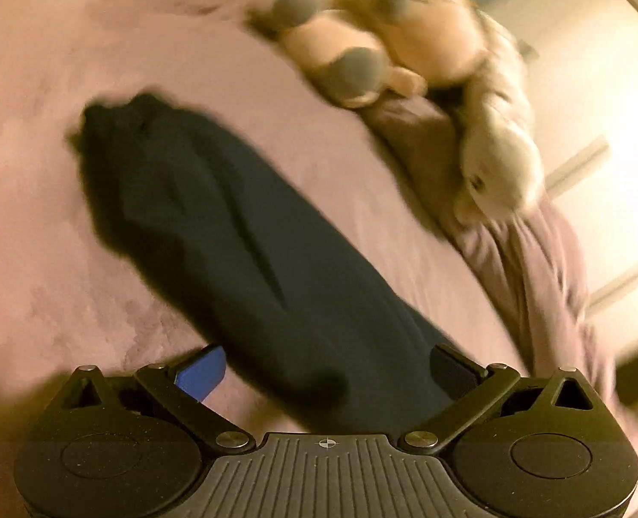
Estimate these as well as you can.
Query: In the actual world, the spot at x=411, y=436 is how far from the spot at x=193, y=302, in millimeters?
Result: 118 mm
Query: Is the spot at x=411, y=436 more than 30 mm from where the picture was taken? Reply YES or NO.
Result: YES.
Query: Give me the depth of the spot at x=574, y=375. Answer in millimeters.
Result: 70 mm, roughly.
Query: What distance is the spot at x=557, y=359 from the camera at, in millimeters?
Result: Its depth is about 468 mm.
